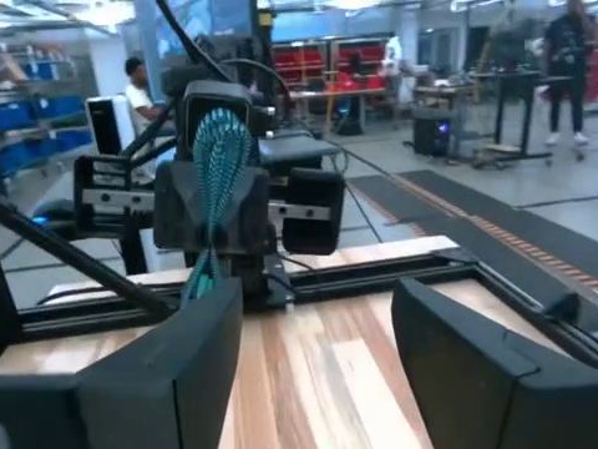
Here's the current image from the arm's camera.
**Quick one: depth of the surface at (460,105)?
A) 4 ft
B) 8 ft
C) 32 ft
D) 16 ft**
D) 16 ft

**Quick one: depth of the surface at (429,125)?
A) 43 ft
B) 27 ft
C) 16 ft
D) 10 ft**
C) 16 ft

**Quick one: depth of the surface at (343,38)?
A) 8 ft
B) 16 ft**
B) 16 ft

